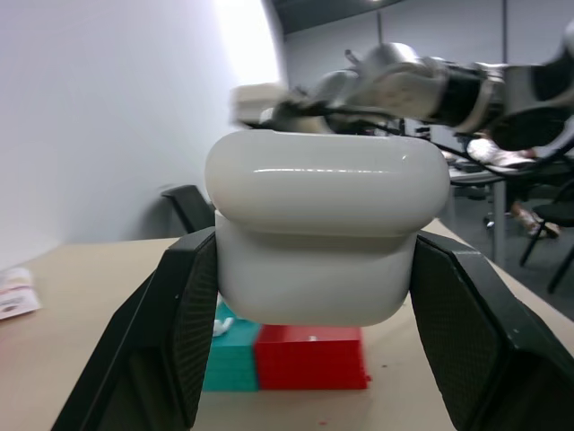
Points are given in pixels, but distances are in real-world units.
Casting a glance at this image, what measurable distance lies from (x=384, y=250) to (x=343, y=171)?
0.073 ft

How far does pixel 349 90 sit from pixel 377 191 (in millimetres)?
283

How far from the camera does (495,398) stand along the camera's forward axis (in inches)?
2.42

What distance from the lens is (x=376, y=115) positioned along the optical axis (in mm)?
335

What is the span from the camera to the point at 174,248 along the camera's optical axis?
8.1cm

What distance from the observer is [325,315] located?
0.088 m

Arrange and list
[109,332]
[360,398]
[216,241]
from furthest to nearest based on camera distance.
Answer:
1. [360,398]
2. [216,241]
3. [109,332]

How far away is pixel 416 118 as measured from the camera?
340 mm

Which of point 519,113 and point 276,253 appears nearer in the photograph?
point 276,253

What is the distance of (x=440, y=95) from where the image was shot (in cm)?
31.6

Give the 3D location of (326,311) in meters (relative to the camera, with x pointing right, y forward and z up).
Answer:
(0.010, 0.087, -0.024)

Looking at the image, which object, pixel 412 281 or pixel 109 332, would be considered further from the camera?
pixel 412 281

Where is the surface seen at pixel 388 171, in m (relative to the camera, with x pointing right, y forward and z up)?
(0.021, 0.074, 0.009)

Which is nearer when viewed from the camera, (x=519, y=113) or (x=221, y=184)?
(x=221, y=184)

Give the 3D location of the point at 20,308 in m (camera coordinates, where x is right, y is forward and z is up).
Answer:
(-0.369, 0.488, -0.131)

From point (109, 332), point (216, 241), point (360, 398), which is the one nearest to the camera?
point (109, 332)

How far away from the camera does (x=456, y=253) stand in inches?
2.98

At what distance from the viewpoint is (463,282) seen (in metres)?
0.068

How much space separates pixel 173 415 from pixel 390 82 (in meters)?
0.315

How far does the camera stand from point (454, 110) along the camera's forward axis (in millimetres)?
323

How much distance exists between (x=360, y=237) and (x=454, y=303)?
2.3 centimetres

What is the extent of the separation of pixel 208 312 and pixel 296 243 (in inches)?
1.01

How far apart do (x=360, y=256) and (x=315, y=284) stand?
0.49 inches
